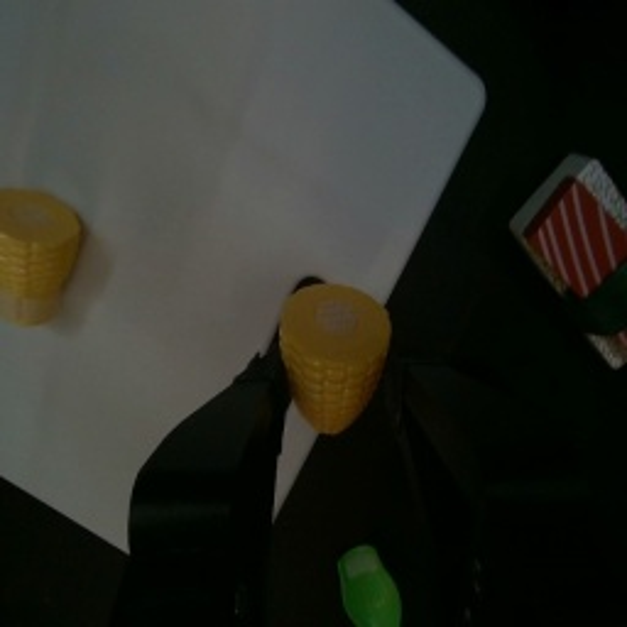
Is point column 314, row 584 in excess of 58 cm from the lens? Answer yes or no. no
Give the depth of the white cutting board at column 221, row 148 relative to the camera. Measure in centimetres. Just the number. 18.2
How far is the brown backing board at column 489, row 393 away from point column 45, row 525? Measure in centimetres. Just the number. not in this picture
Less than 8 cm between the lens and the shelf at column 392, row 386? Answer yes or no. not in frame
